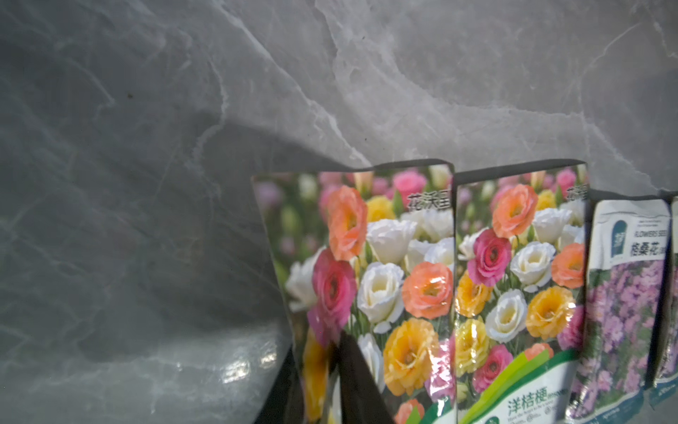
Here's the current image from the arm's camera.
<question>Measure how far pixel (294, 154) and pixel (486, 328) are from each other. I need it in centimetres. Return JSON.</question>
<answer>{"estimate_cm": 13.7}</answer>
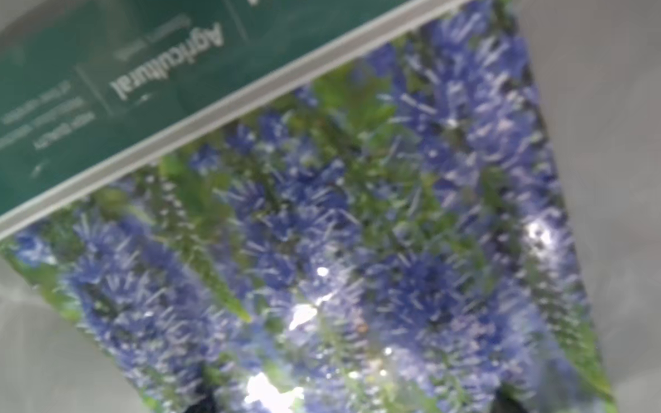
<question>Measure how far pixel (183, 213) and pixel (446, 219) are from each other. I need it in centimetres. Return JSON.</question>
<answer>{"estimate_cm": 5.4}</answer>
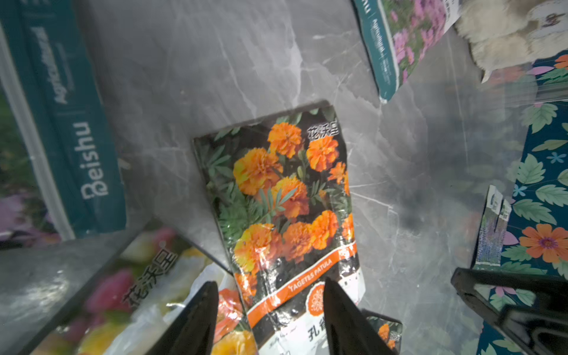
<question>Measure how far pixel (315, 152) and pixel (432, 128) are from each other. I need it in centimetres. Return JSON.</question>
<answer>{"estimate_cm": 20.0}</answer>
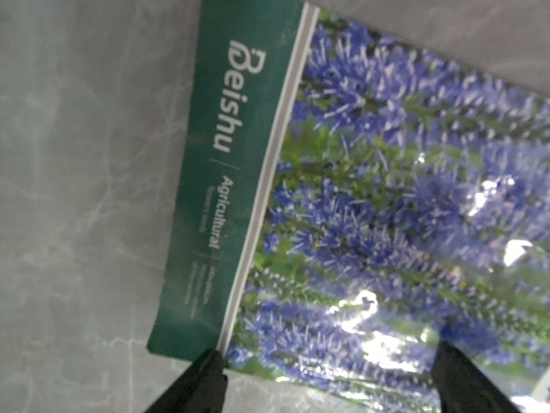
<question>Measure how far pixel (474, 374) and pixel (486, 193) are from each other. I need it in centimetres. Return JSON.</question>
<answer>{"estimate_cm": 4.8}</answer>
